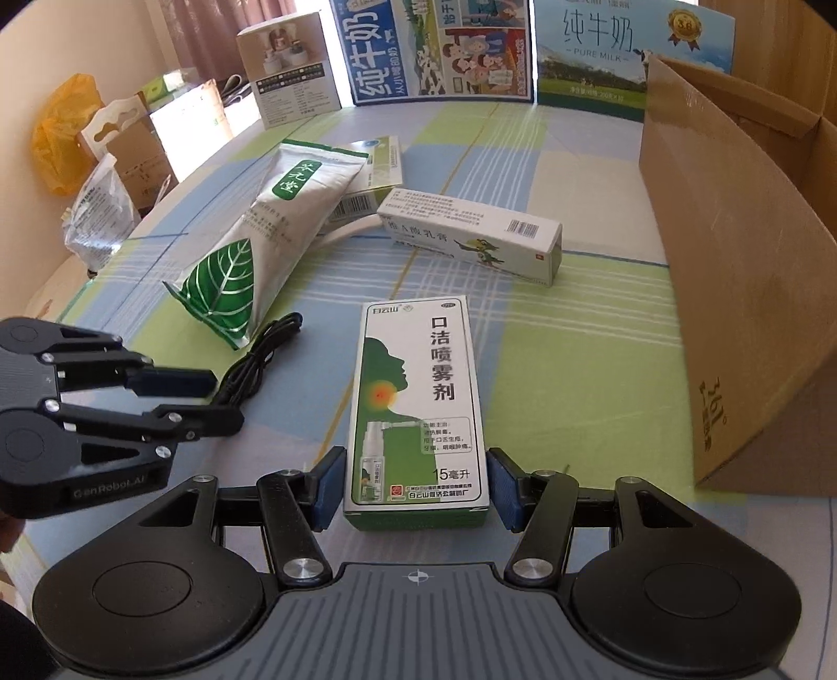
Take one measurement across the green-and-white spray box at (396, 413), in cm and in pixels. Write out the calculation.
True size ≈ 4.8 cm
Edges: (350, 416), (480, 409)
Apparent size = √((480 − 350)² + (416 − 409)²) = 130 px
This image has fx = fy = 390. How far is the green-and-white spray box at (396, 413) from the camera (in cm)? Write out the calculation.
Depth = focal length × true size ÷ apparent size = 390 × 4.8 ÷ 130 = 14.4 cm
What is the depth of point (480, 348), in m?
0.219
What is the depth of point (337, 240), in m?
0.282
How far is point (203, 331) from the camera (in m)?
0.263
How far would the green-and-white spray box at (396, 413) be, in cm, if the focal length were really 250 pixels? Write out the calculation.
Depth = focal length × true size ÷ apparent size = 250 × 4.8 ÷ 130 = 9.2 cm
